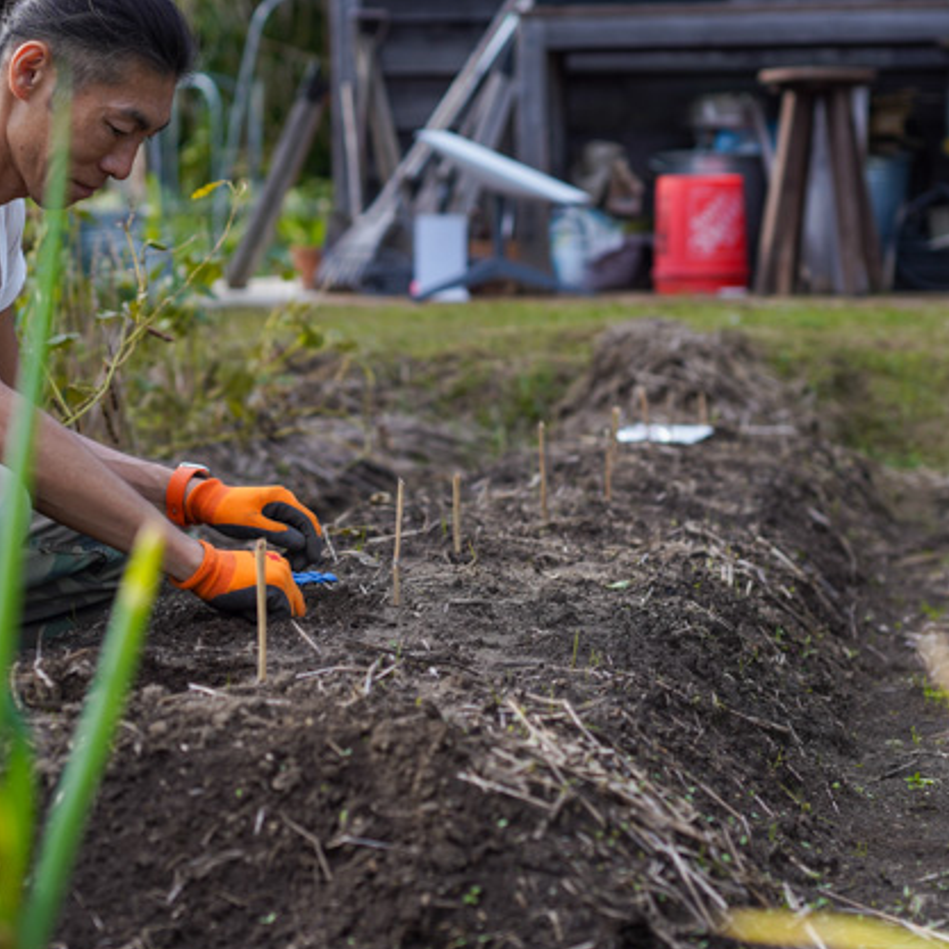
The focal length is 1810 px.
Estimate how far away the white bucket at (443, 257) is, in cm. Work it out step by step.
Edge pixels: (440, 213), (440, 300)
Real size ≈ 34.9 cm
Size in pixels = 300 - 213 = 87 px
Distance from the camera = focal length * real size / size in pixels = 1810 * 34.9 / 87 = 726.1 cm
